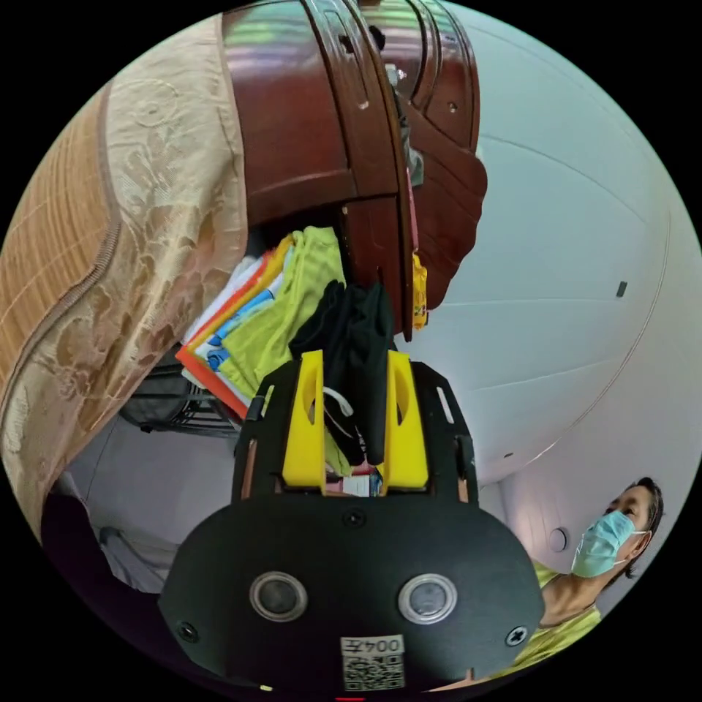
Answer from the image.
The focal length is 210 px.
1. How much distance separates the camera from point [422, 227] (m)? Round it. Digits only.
0.56
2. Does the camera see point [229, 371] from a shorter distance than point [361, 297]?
yes
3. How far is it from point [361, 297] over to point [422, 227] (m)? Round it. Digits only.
0.39
